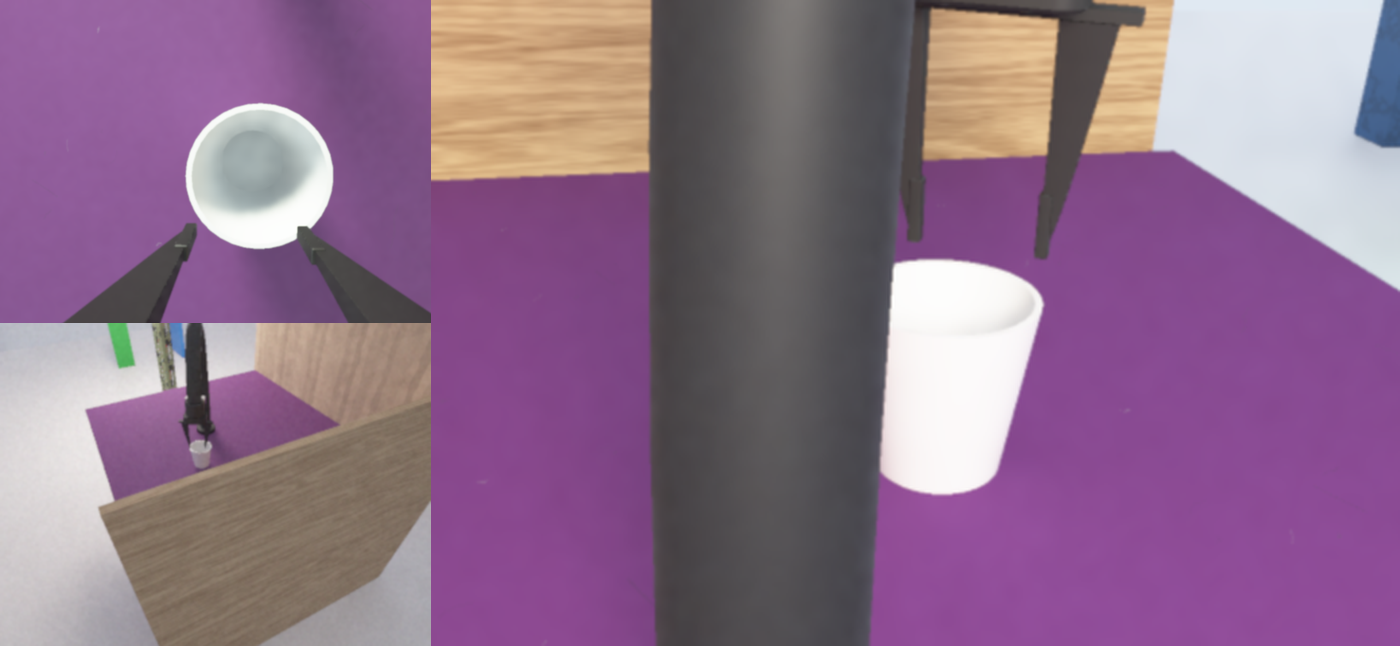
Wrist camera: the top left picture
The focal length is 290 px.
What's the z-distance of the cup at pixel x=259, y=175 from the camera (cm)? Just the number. 24.5
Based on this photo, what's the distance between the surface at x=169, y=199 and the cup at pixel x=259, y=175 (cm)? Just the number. 8.3
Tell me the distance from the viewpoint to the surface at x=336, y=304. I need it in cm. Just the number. 25.7
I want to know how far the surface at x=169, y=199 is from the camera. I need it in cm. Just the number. 25.8
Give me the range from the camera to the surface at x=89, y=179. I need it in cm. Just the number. 26.1
